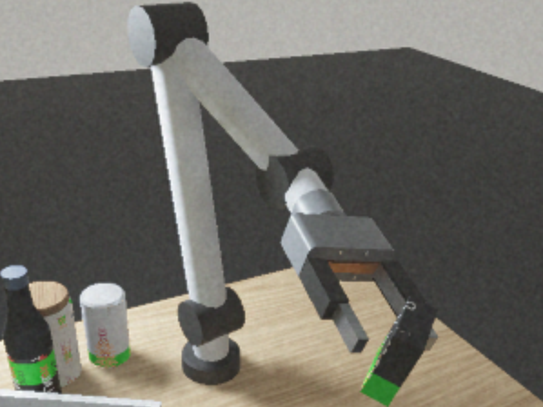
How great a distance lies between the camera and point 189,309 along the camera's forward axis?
88.3cm

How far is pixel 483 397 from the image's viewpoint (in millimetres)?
930

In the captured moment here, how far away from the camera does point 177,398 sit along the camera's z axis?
0.892 metres

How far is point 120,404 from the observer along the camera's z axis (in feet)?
2.343

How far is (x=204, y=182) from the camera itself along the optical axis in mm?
852

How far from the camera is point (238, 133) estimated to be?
0.816 metres
